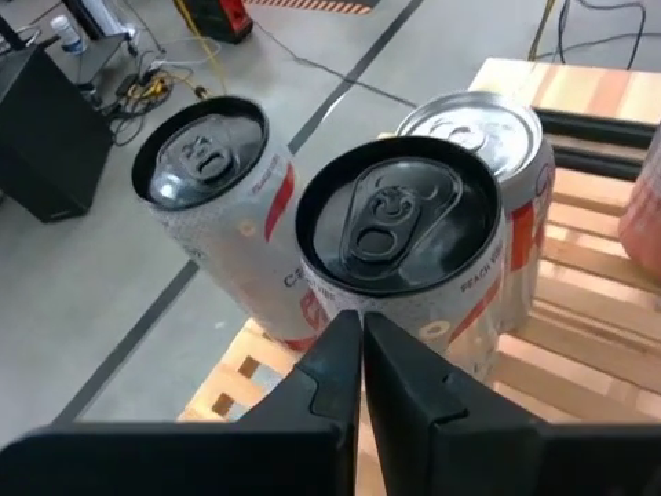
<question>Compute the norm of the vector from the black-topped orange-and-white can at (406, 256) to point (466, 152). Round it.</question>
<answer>About 3 centimetres</answer>
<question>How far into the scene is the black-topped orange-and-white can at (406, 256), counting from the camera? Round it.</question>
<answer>About 11 centimetres</answer>
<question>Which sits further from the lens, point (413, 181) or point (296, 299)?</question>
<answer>Point (296, 299)</answer>
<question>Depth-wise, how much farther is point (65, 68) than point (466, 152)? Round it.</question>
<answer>About 264 centimetres</answer>
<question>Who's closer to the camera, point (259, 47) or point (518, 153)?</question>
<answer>Point (518, 153)</answer>
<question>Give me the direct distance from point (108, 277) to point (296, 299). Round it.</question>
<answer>About 187 centimetres</answer>
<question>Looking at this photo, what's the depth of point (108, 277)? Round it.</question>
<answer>About 182 centimetres</answer>
